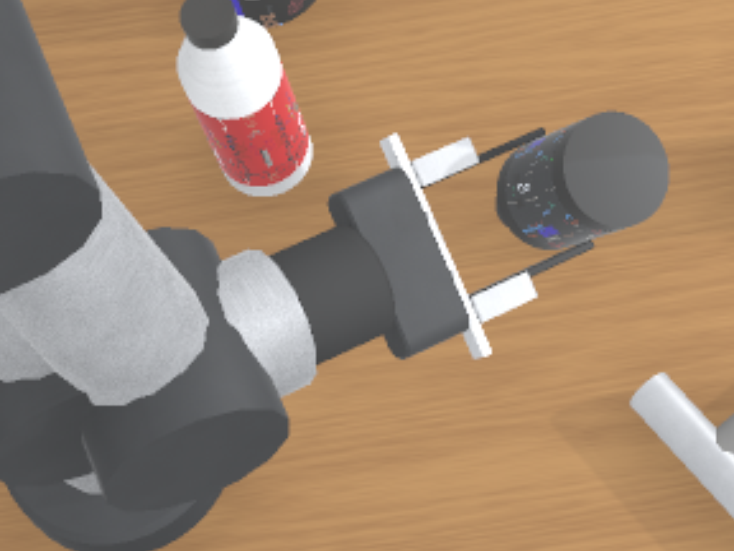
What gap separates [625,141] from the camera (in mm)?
1310

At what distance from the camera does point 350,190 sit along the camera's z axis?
4.303ft

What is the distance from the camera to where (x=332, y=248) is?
129.0cm

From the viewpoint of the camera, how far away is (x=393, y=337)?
131.9cm

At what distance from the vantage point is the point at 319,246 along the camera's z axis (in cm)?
129.2

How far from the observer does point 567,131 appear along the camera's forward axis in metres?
1.31
